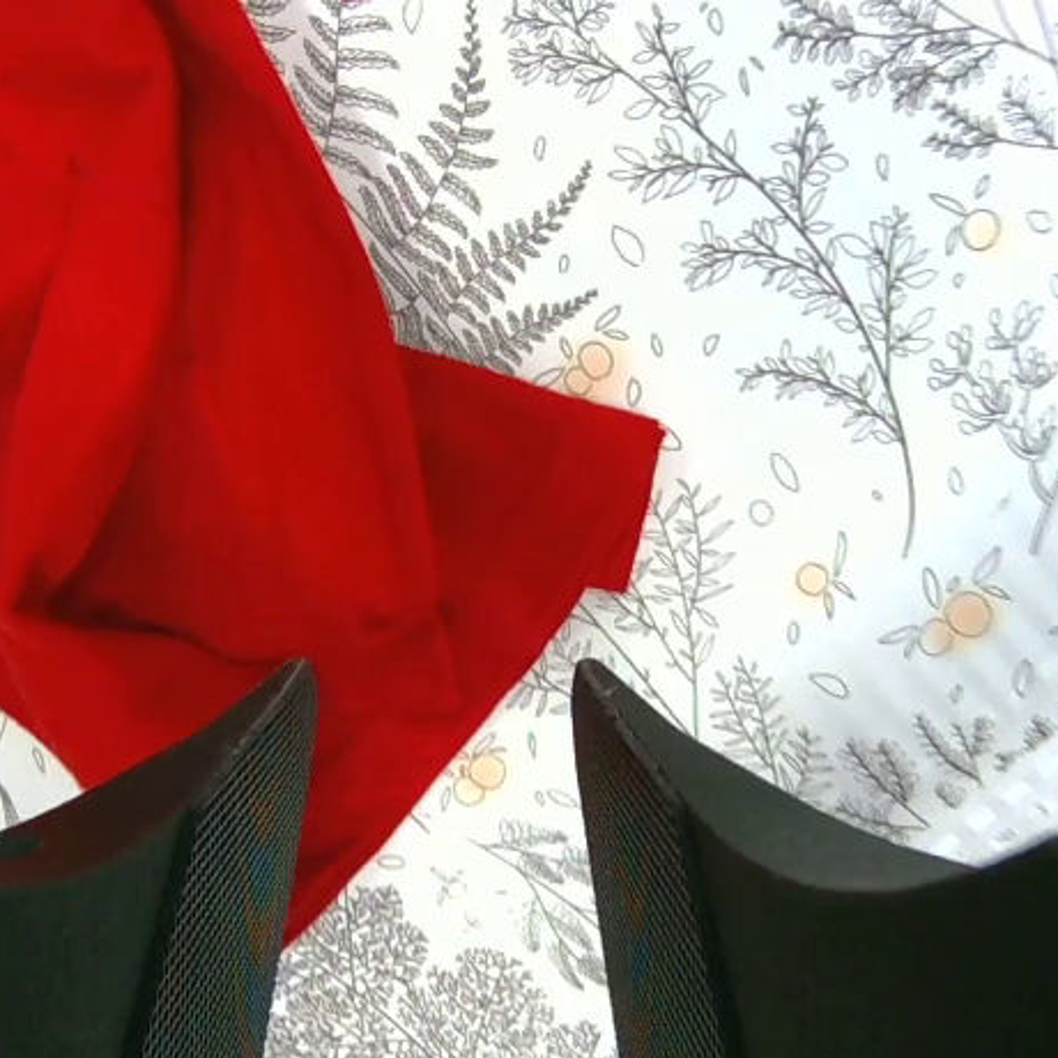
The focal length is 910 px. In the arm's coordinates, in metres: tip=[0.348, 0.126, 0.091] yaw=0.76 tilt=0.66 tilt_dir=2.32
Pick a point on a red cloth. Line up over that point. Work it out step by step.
Red cloth: pixel (63, 373)
Going straight down, the gripper lands at: (442, 583)
Error right in the picture ≈ -0.081 m
Error up in the picture ≈ 0.048 m
Picture right, in the arm's axes = (cos(yaw), sin(yaw)) = (cos(0.76), sin(0.76)) = (0.725, 0.689)
Picture up, in the arm's axes = (-sin(yaw), cos(yaw)) = (-0.689, 0.725)
Move = error right * picture right + error up * picture up = -0.081 * (0.725, 0.689) + 0.048 * (-0.689, 0.725) = (-0.092, -0.021) m
Target = tip + move = (0.348, 0.126) + (-0.092, -0.021) = (0.256, 0.105) m
Length of the move = sqrt((-0.092)^2 + (-0.021)^2) = 0.094 m
Lined up before the move (within 0.02 m)? 0.094 >= 0.02, so no
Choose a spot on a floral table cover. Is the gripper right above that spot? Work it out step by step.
Floral table cover: pixel (865, 240)
Going straight down, the gripper lands at: (442, 583)
Error right in the picture ≈ 0.098 m
Error up in the picture ≈ 0.080 m
Picture right, in the arm's axes = (cos(yaw), sin(yaw)) = (cos(0.76), sin(0.76)) = (0.725, 0.689)
Picture up, in the arm's axes = (-sin(yaw), cos(yaw)) = (-0.689, 0.725)
Move = error right * picture right + error up * picture up = 0.098 * (0.725, 0.689) + 0.080 * (-0.689, 0.725) = (0.016, 0.126) m
Target = tip + move = (0.348, 0.126) + (0.016, 0.126) = (0.364, 0.252) m
Length of the move = sqrt(0.016^2 + 0.126^2) = 0.127 m
Lined up (within 0.02 m)? 0.127 >= 0.02, so no
